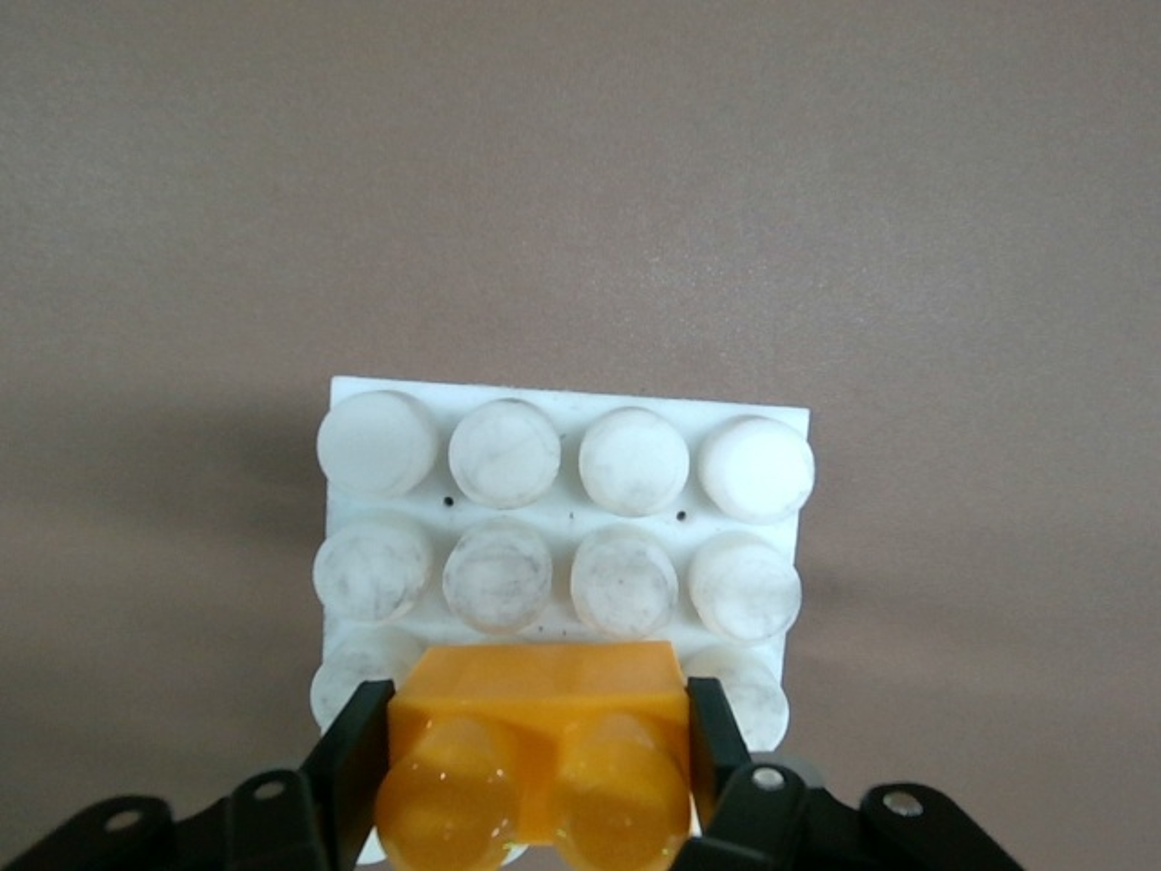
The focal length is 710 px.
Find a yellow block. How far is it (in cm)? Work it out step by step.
Position in the image: (539, 752)
Endpoints: (389, 756), (690, 756)
Span in pixels = 690 - 389 = 301 px
Real span ≈ 6.0 cm
Distance = focal length * real span / span in pixels = 710 * 6.0 / 301 = 14.2 cm
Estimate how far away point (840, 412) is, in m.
0.194
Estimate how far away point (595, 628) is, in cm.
17.8
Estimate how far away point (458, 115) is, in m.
0.183
